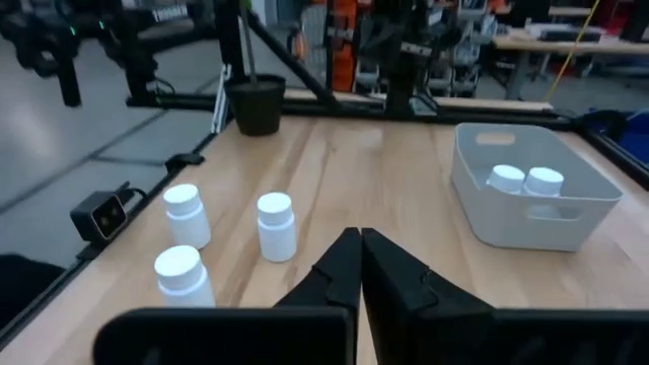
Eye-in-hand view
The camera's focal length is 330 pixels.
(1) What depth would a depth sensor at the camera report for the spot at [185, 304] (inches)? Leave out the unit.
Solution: 11.0
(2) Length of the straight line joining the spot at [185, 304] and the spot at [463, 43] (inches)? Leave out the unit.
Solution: 89.0
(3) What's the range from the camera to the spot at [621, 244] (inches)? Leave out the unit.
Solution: 15.5
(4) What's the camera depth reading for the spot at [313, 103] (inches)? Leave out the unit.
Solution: 29.4
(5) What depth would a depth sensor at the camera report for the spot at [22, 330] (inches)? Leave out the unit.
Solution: 11.7
